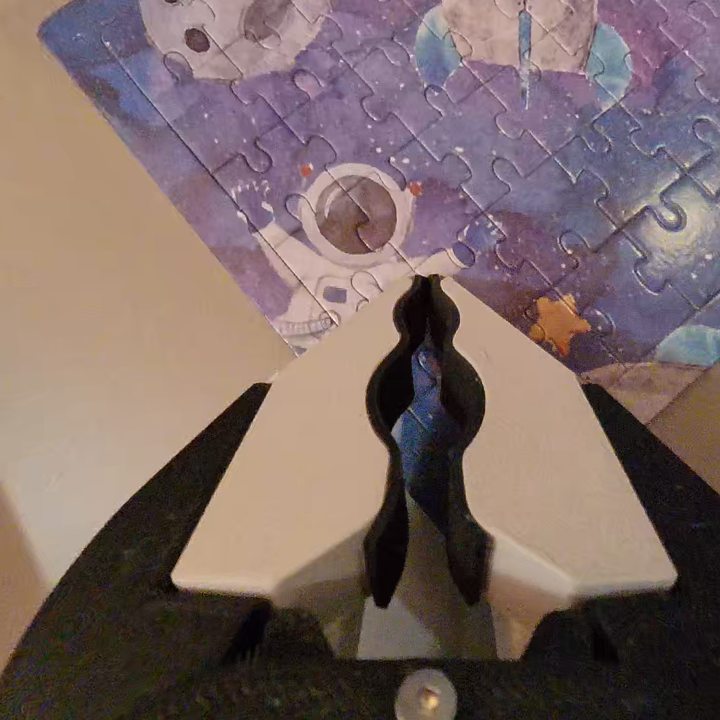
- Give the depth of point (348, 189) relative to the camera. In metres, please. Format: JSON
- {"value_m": 0.159}
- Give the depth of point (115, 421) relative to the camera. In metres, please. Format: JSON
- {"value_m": 0.161}
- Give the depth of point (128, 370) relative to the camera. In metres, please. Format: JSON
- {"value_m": 0.162}
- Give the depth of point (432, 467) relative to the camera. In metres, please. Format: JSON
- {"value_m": 0.145}
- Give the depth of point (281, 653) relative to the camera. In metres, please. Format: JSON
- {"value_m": 0.060}
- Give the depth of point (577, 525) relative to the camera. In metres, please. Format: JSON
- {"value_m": 0.069}
